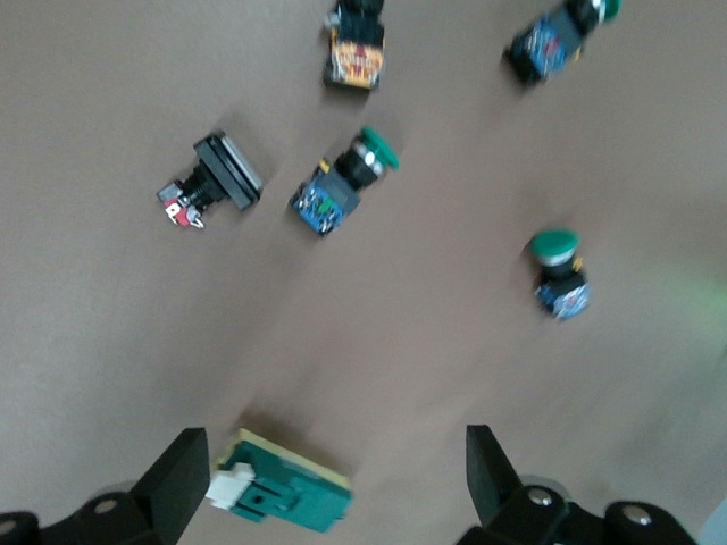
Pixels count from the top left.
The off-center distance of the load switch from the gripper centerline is 5 cm left.
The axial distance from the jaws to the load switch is 19 cm.
